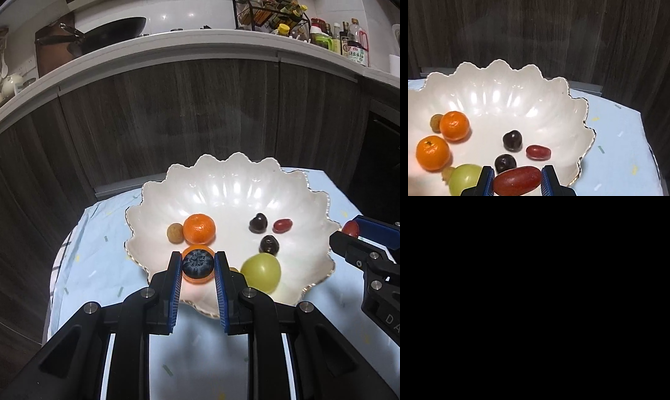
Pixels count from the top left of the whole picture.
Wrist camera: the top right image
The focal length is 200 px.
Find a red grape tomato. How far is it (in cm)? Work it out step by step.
Location: (516, 181)
Endpoints: (513, 168), (521, 195)
Apparent span = √((521 − 513)² + (195 − 168)²) = 28 px
Physical span ≈ 1.7 cm
Depth = focal length × physical span ÷ apparent span = 200 × 1.7 ÷ 28 = 12.1 cm
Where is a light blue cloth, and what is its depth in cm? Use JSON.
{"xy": [618, 155], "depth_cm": 27.1}
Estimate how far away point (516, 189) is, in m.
0.110
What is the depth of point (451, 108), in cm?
33.4
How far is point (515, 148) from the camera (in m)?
0.273
